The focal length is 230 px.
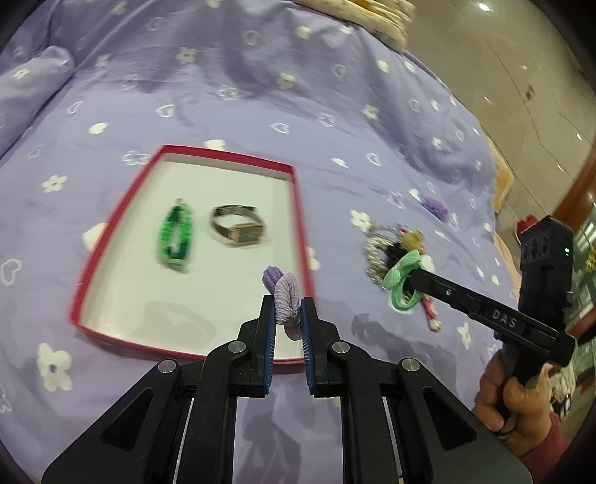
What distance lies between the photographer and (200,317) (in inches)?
7.34

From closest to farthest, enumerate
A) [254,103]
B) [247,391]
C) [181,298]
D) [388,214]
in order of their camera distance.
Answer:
[247,391] → [181,298] → [388,214] → [254,103]

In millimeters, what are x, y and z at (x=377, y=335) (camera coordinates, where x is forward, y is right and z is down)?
(223, 98, 99)

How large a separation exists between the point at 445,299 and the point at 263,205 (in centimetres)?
24.7

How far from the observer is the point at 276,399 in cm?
14.1

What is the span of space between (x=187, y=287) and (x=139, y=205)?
0.130 metres

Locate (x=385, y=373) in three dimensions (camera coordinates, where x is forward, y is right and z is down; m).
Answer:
(0.066, 0.034, 0.045)

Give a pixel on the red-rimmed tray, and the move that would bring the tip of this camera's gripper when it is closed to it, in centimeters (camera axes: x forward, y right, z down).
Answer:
[298,209], offset (15.6, 1.4, -8.0)

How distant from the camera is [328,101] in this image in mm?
492

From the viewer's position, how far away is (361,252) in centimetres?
31.2

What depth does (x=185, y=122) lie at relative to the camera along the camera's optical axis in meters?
0.358

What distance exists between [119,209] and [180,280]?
0.109 m

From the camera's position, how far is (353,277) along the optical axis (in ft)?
0.899

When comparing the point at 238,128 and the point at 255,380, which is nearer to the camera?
the point at 255,380

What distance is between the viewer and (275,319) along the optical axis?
112 millimetres

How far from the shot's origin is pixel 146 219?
23.3 centimetres

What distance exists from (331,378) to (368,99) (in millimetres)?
647

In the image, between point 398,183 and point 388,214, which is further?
point 398,183
